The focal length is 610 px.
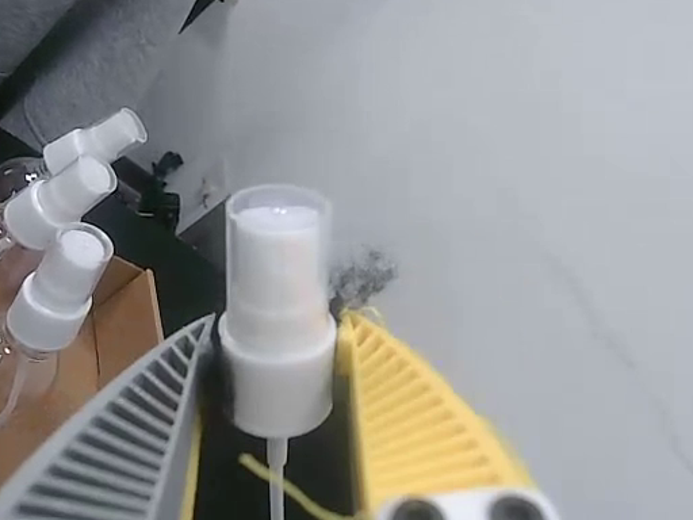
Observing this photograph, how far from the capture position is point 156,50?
0.577 meters

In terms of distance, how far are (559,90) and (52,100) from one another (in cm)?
75.4

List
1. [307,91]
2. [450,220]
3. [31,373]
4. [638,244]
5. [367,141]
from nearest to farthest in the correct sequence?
[31,373] < [638,244] < [450,220] < [367,141] < [307,91]

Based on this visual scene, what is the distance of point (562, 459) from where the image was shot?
0.766m

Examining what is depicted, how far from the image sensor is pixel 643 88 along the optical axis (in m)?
0.888

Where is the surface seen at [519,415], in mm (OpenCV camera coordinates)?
(223, 201, 824)

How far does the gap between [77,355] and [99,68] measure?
324 millimetres

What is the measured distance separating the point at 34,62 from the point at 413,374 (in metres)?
0.588

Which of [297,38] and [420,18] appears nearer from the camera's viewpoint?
[420,18]

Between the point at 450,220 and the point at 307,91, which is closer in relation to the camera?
the point at 450,220

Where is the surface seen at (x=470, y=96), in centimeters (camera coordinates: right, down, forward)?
(22.2, -29.3, 110.5)

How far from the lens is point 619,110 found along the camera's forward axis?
0.901 metres

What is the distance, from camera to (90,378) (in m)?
0.362

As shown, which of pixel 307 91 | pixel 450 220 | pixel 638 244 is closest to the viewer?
pixel 638 244

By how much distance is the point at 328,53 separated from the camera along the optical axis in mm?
1462

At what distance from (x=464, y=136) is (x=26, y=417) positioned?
35.73 inches

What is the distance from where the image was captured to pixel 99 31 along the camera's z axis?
0.559 m

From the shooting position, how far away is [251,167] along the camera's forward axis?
152.7 centimetres

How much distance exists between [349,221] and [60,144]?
0.949 m

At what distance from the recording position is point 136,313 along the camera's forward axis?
37.1 cm

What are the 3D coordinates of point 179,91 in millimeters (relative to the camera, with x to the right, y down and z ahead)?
(-496, -500, 1774)
